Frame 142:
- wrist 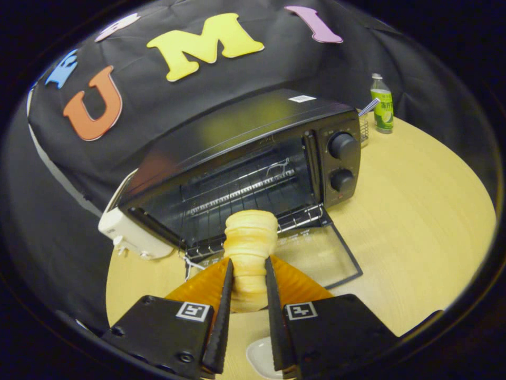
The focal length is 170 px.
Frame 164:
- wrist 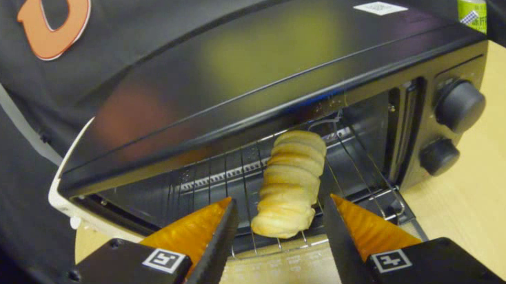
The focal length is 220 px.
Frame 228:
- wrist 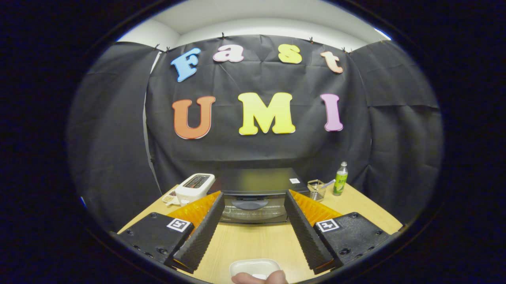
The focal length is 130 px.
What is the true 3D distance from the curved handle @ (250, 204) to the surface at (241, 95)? Approximately 27.6 inches
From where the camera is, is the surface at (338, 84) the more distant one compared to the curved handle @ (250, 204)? Yes
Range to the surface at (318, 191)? Approximately 19.2 inches
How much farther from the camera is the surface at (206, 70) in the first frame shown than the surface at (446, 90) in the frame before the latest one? 12.2 inches
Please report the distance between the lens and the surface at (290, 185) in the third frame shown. Approximately 15.6 inches
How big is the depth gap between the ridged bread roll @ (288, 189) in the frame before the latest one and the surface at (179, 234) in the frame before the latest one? Approximately 1.8 inches
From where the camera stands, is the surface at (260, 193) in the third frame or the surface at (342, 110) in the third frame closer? The surface at (260, 193) in the third frame
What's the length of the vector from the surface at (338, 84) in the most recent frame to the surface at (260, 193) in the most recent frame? Approximately 41.9 inches
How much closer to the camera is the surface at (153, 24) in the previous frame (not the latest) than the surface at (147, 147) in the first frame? 4.5 inches
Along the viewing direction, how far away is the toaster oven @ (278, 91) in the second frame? Approximately 3.4 inches
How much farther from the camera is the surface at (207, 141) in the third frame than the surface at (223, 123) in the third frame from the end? 19.5 inches
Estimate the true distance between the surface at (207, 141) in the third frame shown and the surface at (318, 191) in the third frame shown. Approximately 26.5 inches
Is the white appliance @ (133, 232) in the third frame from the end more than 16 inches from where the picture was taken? No
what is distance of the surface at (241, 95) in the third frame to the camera Approximately 29.1 inches
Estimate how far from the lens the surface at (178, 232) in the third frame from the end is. Approximately 10.0 inches
